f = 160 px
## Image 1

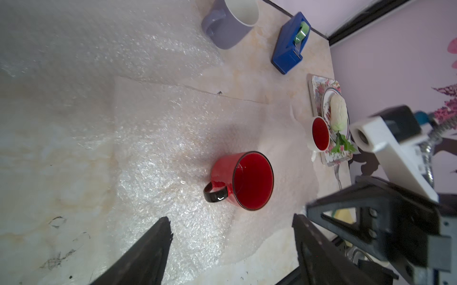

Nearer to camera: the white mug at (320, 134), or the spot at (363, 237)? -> The spot at (363, 237).
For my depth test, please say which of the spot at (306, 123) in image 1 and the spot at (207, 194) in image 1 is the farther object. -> The spot at (306, 123) in image 1 is further away.
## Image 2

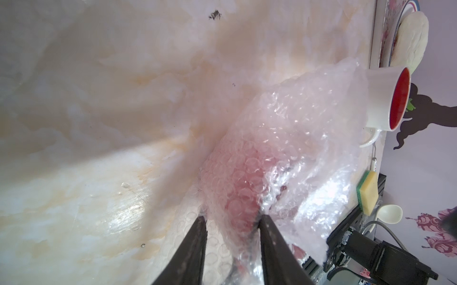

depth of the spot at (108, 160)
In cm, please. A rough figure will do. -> The depth is 12cm.
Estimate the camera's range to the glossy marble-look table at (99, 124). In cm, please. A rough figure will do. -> That's 11cm.
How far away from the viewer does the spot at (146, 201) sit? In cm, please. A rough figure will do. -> Maybe 14cm.
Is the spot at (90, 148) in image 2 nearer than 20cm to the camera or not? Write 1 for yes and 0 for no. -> 1
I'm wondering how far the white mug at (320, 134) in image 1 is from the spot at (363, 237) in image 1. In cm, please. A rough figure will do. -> About 29cm, straight-line.
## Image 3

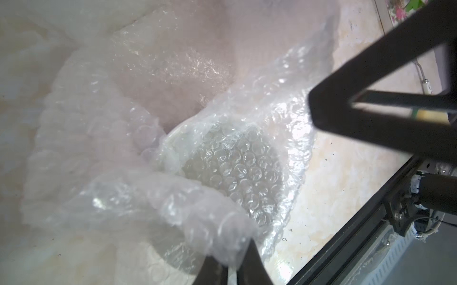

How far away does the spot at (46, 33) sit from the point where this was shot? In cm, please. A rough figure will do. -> I'd say 13cm.
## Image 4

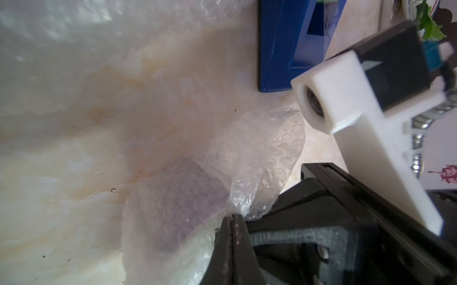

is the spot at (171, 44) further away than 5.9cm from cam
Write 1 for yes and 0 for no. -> 1
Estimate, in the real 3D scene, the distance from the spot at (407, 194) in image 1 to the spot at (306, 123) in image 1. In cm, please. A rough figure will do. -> That's roughly 26cm.
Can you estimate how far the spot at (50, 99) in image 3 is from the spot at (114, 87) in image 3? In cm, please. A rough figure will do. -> Looks like 4cm.
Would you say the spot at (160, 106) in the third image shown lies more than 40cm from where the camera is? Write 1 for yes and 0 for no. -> 0
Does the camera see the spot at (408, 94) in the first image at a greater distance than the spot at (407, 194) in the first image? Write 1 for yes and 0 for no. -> 1
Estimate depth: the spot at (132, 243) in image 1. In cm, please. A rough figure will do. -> Close to 23cm.
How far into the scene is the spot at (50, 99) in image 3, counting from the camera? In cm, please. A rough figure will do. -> Looks like 13cm.
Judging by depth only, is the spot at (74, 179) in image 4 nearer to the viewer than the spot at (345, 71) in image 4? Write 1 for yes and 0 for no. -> 0
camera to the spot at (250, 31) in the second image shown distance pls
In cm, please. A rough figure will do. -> I'd estimate 16cm.
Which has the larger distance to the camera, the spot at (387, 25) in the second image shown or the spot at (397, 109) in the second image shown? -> The spot at (387, 25) in the second image shown.
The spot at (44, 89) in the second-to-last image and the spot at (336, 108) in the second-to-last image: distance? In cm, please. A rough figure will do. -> It comes to 20cm.
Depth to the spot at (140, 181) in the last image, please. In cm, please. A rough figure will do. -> That's 15cm.
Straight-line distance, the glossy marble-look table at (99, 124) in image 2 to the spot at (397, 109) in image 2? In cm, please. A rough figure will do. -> The distance is about 38cm.
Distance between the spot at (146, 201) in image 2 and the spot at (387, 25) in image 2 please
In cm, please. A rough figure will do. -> I'd say 50cm.
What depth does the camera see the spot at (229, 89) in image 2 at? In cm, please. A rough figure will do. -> About 16cm from the camera.
